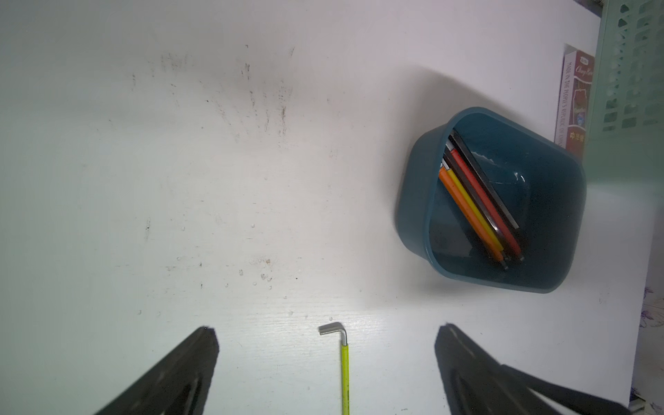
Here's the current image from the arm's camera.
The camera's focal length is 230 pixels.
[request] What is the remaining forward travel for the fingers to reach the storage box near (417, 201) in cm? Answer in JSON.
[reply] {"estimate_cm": 15.6}
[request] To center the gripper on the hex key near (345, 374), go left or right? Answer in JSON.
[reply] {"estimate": "right"}
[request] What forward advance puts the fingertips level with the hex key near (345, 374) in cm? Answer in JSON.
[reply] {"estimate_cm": 9.7}
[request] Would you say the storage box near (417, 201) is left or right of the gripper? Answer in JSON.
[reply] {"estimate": "right"}
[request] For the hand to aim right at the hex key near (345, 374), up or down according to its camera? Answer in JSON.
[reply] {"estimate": "down"}
